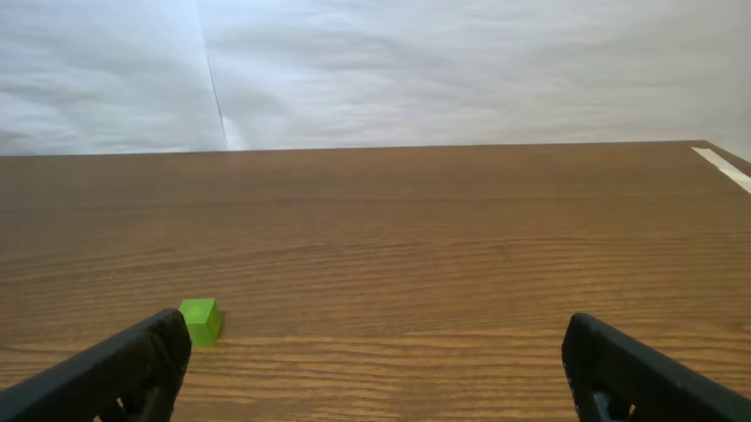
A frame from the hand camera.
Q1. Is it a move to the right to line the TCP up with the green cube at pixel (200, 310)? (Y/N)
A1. N

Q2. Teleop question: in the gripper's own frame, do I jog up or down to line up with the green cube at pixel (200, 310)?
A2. down

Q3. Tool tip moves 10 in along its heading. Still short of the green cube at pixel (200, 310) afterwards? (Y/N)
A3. N

